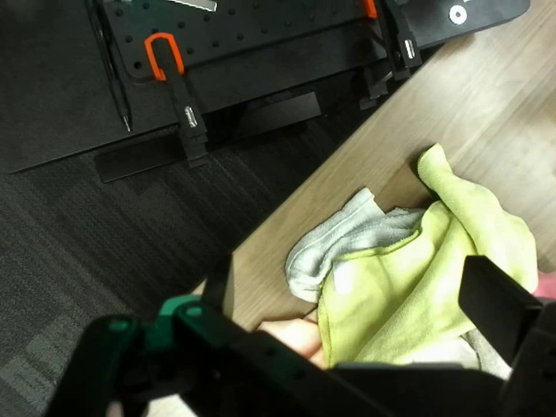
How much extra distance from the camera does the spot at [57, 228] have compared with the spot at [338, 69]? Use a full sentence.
The front-to-back separation from the spot at [338, 69] back to the spot at [57, 228] is 65.8 cm.
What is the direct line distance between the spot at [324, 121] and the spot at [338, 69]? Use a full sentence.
Going straight from the spot at [324, 121] to the spot at [338, 69] covers 82.5 cm.
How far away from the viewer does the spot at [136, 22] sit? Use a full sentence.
Seen from the camera, the spot at [136, 22] lies at a depth of 40.4 cm.
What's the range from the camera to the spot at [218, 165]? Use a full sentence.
The range from the camera to the spot at [218, 165] is 119.7 cm.
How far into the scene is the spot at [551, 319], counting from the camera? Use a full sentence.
From the viewpoint of this photo, the spot at [551, 319] is 11.3 cm away.
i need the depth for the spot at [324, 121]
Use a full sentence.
The range from the camera to the spot at [324, 121] is 126.2 cm.
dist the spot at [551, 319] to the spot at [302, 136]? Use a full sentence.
The 3D distance between the spot at [551, 319] and the spot at [302, 136] comes to 116.0 cm.
